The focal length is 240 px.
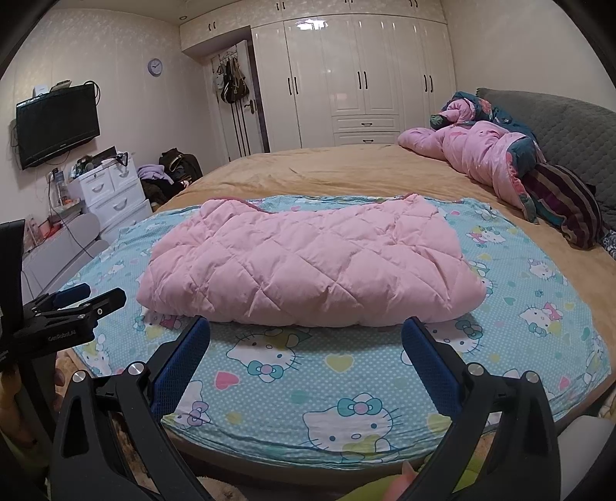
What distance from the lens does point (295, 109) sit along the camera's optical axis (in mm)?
2372

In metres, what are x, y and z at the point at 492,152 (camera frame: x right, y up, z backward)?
(0.709, 0.381, -0.626)

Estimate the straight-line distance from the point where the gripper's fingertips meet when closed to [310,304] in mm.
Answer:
162

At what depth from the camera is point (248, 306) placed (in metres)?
0.307

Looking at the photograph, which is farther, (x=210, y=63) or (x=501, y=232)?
(x=210, y=63)

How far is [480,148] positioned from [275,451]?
1.116m

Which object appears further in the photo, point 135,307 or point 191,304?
point 135,307

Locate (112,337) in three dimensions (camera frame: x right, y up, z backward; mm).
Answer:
(-380, -164, -326)

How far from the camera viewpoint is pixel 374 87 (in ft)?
6.895

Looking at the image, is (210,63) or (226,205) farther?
(210,63)

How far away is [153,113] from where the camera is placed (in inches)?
71.99

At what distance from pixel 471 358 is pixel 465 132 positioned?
48.02 inches

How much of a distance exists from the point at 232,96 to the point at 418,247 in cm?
327.9

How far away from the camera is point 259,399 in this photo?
0.807 feet

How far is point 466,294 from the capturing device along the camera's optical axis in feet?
0.847

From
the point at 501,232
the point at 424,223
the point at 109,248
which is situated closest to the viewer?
the point at 424,223

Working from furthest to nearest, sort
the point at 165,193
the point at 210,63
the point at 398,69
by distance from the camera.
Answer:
the point at 210,63 → the point at 398,69 → the point at 165,193

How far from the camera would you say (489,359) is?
22.2cm

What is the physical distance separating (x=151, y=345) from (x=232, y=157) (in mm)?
3531

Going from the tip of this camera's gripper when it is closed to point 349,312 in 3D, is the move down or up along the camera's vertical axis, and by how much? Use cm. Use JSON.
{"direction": "down", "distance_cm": 3.7}

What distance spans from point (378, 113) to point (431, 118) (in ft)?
4.009

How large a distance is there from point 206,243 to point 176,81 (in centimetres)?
304.2

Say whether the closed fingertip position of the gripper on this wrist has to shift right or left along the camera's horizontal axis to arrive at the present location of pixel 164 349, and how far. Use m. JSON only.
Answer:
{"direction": "left", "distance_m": 0.061}

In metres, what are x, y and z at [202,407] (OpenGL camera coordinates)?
(-0.133, -0.197, -0.235)

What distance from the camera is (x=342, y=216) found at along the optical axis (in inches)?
17.03

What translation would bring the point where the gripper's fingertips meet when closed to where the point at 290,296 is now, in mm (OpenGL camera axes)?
(-21, -18, -163)

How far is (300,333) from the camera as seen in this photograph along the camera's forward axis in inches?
12.96
